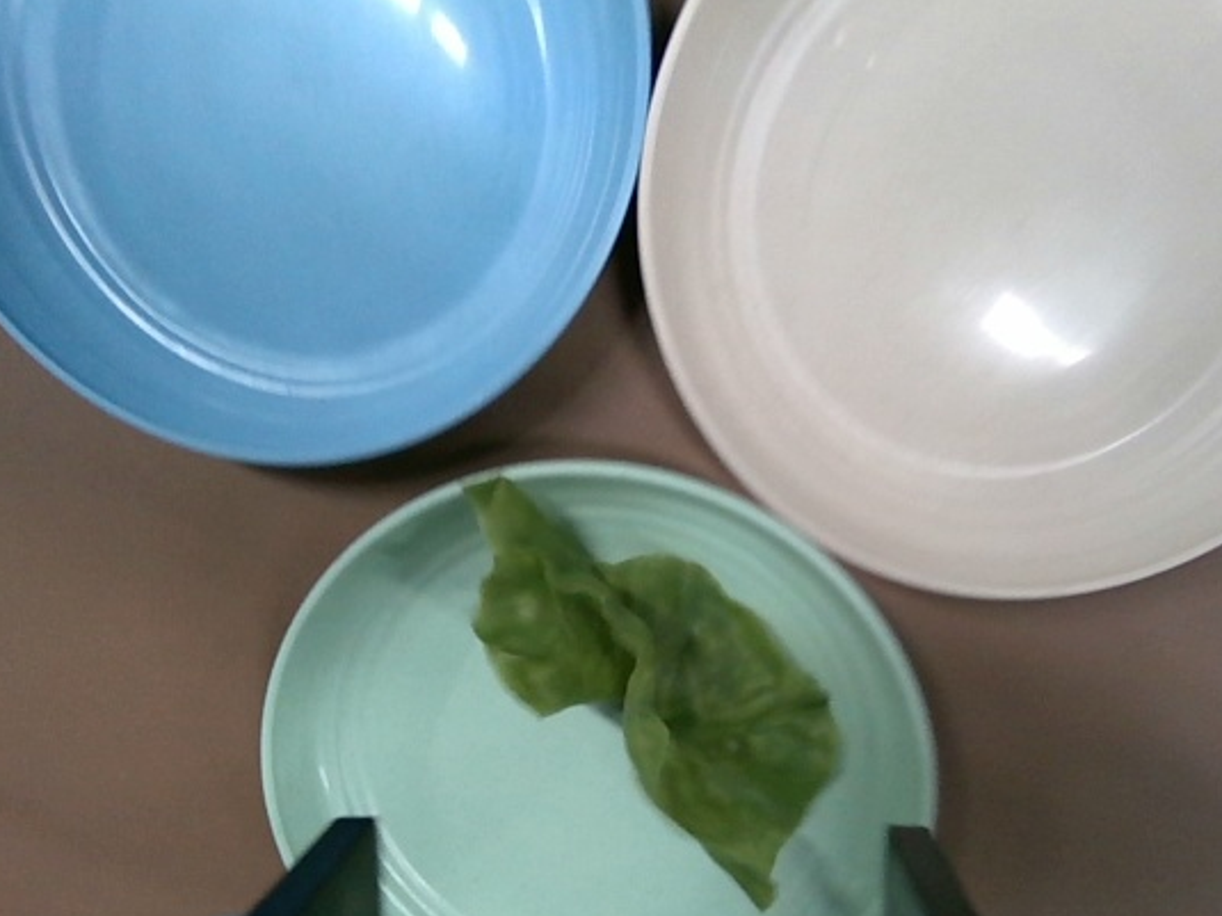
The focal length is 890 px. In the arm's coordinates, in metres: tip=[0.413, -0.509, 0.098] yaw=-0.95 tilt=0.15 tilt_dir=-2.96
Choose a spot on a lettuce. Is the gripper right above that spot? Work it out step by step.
Lettuce: at (732, 736)
Going straight down, the gripper lands at: (668, 711)
Gap right in the picture ≈ 0.016 m
Gap up in the picture ≈ -0.008 m
Picture right, in the arm's axes = (cos(yaw), sin(yaw)) = (cos(-0.95), sin(-0.95)) = (0.582, -0.813)
Picture up, in the arm's axes = (-sin(yaw), cos(yaw)) = (0.813, 0.582)
Move = gap right · picture right + gap up · picture up = 0.016 · (0.582, -0.813) + (-0.008) · (0.813, 0.582) = (0.003, -0.018) m
Target = tip + move = (0.413, -0.509) + (0.003, -0.018) = (0.416, -0.527) m
Length of the move = √(0.003² + (-0.018)²) = 0.018 m
Lined up (within 0.02 m)? 0.018 < 0.02, so yes
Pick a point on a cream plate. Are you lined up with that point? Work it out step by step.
Cream plate: at (1031, 268)
Going straight down, the gripper lands at: (668, 711)
Gap right in the picture ≈ 0.090 m
Gap up in the picture ≈ 0.112 m
Picture right, in the arm's axes = (cos(yaw), sin(yaw)) = (cos(-0.95), sin(-0.95)) = (0.582, -0.813)
Picture up, in the arm's axes = (-sin(yaw), cos(yaw)) = (0.813, 0.582)
Move = gap right · picture right + gap up · picture up = 0.090 · (0.582, -0.813) + 0.112 · (0.813, 0.582) = (0.143, -0.008) m
Target = tip + move = (0.413, -0.509) + (0.143, -0.008) = (0.556, -0.517) m
Length of the move = √(0.143² + (-0.008)²) = 0.143 m
Lined up (within 0.02 m)? 0.143 ≥ 0.02, so no
